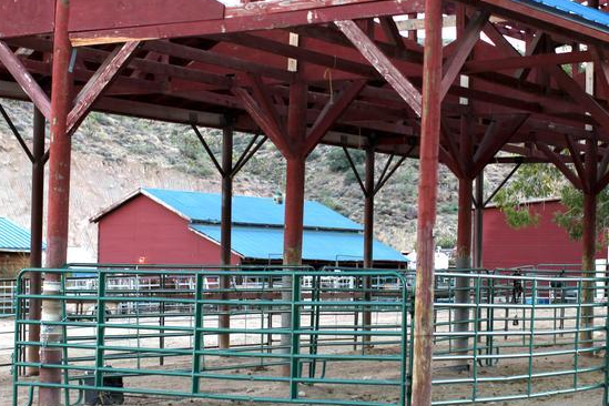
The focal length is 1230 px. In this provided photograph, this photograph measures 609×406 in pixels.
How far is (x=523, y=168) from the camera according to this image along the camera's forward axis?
38594 mm

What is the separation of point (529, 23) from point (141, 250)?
3538 centimetres

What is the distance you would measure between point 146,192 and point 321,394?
32.1 meters

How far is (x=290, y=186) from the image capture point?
49.7ft

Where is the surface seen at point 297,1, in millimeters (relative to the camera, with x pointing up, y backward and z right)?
(1911, -11648, -63)

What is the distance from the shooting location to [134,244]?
1828 inches

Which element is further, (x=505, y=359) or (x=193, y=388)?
(x=505, y=359)

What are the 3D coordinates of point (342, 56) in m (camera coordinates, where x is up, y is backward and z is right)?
(1.84, -15.40, 0.47)

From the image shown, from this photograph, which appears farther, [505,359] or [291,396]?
[505,359]

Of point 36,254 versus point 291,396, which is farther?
point 36,254

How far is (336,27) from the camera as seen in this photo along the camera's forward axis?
489 inches

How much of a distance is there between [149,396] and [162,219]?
3177 cm

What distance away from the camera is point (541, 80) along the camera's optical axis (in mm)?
16642

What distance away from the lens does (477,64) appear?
1425cm

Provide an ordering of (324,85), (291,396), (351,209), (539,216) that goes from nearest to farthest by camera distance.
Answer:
(291,396) → (324,85) → (539,216) → (351,209)

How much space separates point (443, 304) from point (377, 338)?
13.0 m

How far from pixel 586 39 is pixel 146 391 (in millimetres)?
5673

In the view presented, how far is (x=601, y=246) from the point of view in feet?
149

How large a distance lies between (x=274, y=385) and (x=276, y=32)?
4.30 meters

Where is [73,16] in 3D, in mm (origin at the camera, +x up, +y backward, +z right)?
(2013, -13257, -2485)

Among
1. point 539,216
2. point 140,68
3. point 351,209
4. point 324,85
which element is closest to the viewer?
point 140,68

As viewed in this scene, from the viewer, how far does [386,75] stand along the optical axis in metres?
11.0

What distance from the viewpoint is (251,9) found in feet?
39.1
